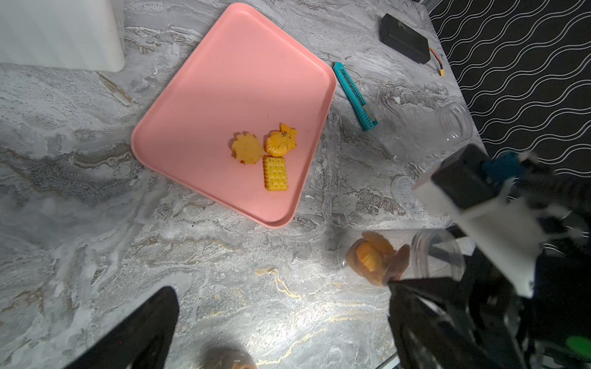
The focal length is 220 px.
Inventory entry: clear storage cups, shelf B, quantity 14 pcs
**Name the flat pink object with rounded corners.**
a tray

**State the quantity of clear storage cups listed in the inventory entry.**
14 pcs

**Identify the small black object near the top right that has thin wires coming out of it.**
a black rectangular box, possibly a battery pack

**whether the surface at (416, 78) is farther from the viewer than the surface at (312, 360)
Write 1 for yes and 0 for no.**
1

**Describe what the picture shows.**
A pink tray holding three small yellow-orange pieces sits on a grey marbled surface, with a teal tool, a black box with wires and clear containers nearby, and dark robotic gripper parts at the edges.

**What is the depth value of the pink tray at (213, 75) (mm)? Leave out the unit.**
314

